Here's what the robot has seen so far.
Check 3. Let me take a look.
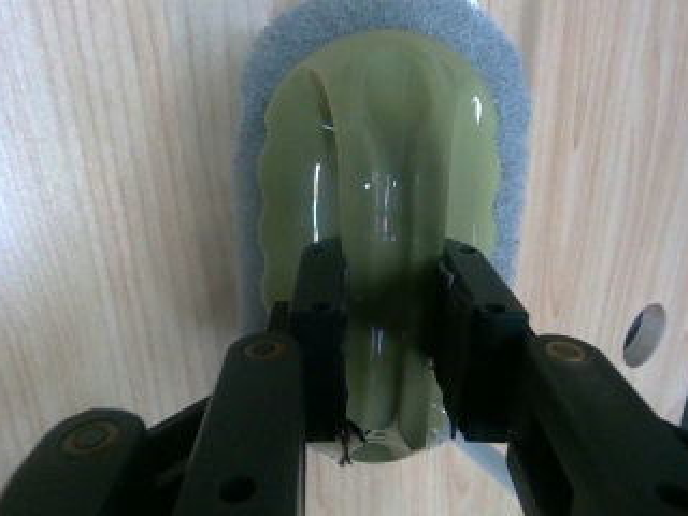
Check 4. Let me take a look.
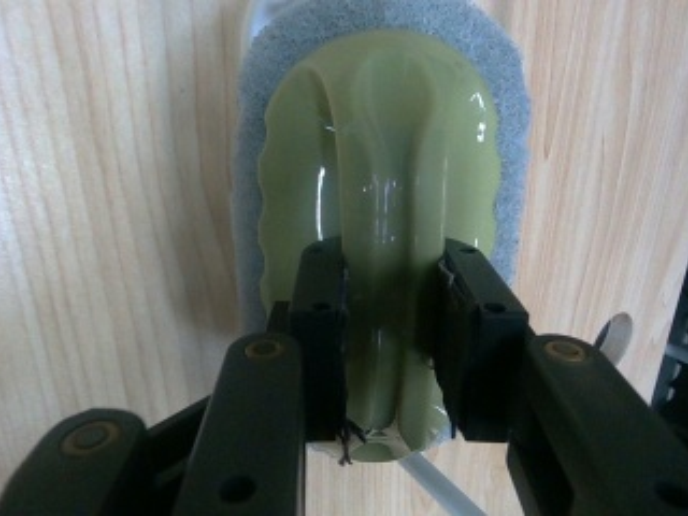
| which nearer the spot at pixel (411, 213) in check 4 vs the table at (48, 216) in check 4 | the spot at pixel (411, 213) in check 4 |
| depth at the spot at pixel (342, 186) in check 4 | 92 mm |
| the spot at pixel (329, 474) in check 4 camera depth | 234 mm |
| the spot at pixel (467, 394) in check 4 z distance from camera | 80 mm |
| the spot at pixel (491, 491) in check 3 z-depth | 307 mm |
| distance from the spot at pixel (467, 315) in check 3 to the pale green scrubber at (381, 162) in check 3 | 34 mm |
